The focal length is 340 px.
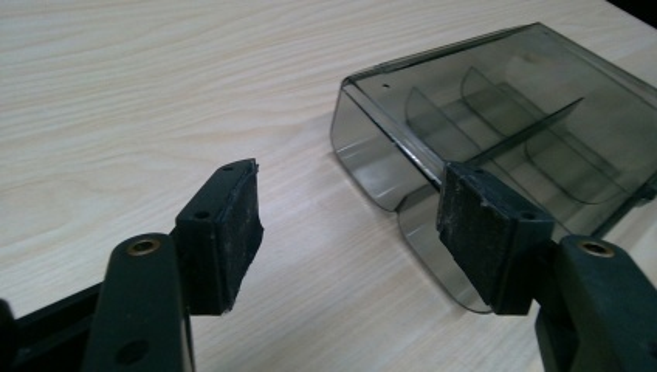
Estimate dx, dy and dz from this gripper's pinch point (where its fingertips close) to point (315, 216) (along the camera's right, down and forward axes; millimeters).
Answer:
(-17, 14, 63)

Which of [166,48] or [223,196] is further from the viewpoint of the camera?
[166,48]

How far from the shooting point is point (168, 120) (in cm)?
19.3

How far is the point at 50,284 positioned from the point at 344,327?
0.397 feet

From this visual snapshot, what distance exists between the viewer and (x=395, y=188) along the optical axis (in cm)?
16.2

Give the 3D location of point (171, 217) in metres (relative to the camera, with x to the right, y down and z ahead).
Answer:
(-0.075, 0.015, 0.160)

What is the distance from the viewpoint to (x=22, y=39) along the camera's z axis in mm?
209

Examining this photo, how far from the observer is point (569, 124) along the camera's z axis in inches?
9.74

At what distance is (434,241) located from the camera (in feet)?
0.505

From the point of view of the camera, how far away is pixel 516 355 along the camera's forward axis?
152 mm

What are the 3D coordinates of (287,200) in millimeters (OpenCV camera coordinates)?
(-22, 8, 177)

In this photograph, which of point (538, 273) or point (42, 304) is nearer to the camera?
point (538, 273)

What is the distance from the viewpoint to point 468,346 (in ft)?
0.494

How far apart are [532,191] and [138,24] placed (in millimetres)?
292

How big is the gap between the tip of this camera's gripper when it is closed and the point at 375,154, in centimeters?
5.6

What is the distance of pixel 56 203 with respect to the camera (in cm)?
15.3

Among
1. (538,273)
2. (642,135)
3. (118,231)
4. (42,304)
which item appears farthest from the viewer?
(642,135)

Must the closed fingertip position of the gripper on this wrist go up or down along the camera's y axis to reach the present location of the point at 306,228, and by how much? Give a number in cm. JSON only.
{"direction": "down", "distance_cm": 1.9}

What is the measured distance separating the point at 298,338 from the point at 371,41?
23.9cm

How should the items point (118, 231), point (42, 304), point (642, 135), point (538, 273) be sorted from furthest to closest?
point (642, 135)
point (118, 231)
point (42, 304)
point (538, 273)

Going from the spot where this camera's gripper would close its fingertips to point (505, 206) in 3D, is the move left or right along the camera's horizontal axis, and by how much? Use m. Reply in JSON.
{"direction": "right", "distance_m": 0.032}

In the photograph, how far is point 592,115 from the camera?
0.235 meters

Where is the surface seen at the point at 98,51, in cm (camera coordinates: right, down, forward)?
(-14.9, -8.7, 21.5)

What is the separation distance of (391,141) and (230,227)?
3.63 inches

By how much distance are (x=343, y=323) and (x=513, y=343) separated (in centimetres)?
8.1

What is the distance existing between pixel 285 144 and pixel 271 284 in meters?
0.083

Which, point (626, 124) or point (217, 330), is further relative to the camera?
point (626, 124)
